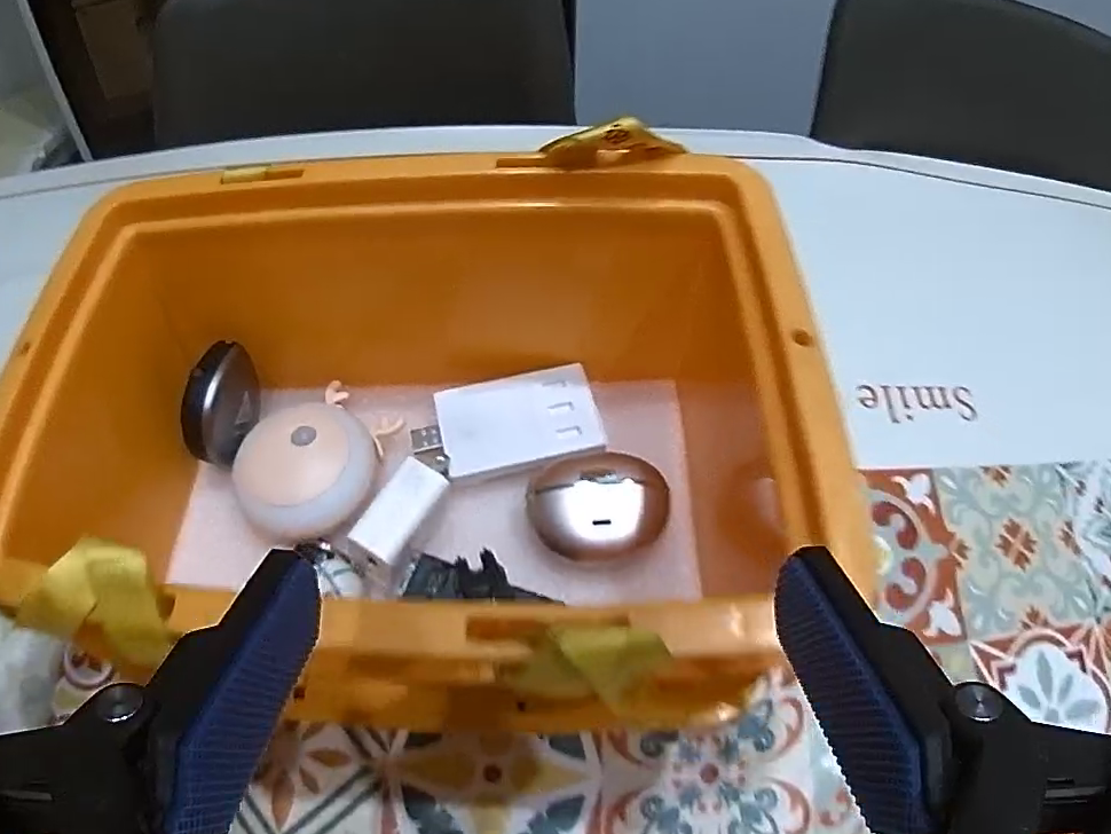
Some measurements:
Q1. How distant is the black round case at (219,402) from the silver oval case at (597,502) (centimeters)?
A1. 18 centimeters

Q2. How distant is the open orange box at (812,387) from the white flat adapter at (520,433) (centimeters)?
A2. 16 centimeters

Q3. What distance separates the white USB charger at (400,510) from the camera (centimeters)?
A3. 29 centimeters

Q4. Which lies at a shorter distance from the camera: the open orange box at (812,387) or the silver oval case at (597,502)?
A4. The open orange box

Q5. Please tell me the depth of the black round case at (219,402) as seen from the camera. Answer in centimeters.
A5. 31 centimeters

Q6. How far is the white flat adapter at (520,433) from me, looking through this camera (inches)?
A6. 13 inches

